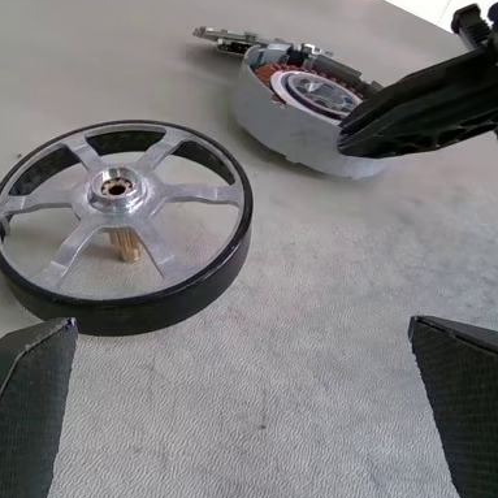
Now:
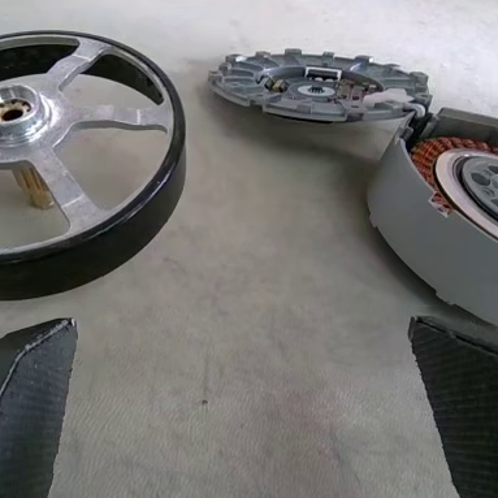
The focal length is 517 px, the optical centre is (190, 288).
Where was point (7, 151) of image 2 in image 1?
[113, 218]
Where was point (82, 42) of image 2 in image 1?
[168, 130]
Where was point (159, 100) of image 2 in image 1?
[231, 180]
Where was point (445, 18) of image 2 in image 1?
hidden
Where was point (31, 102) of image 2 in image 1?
[133, 180]
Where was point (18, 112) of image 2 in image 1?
[122, 187]
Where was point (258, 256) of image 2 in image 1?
[306, 309]
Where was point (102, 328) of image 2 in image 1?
[179, 362]
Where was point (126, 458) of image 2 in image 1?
[202, 467]
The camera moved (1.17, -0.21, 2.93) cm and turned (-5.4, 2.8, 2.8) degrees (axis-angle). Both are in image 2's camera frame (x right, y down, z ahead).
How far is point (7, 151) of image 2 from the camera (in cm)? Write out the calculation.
In image 1: (113, 218)
Lens distortion: small
With the camera's turn undone = (113, 218) rotated by (5.4, -2.8, -2.8) degrees = (81, 171)
Parallax in x = 81 − 7 = 74 px
Pixels from centre = 81 − 190 = -109 px
Depth = (focal length × move right − pixels from centre × move ahead) ÷ parallax = (517 × 1.17 − (-109) × 2.93) ÷ 74 = (604.89 − (-319.37)) ÷ 74 = 924.26 ÷ 74 = 12.5 cm
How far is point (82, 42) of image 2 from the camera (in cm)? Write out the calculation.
In image 1: (168, 130)
Lens distortion: small
With the camera's turn undone = (168, 130) rotated by (5.4, -2.8, -2.8) degrees = (132, 76)
Parallax in x = 132 − 82 = 50 px
Pixels from centre = 132 − 190 = -58 px
Depth = (focal length × move right − pixels from centre × move ahead) ÷ parallax = (517 × 1.17 − (-58) × 2.93) ÷ 50 = (604.89 − (-169.94)) ÷ 50 = 774.83 ÷ 50 = 15.5 cm
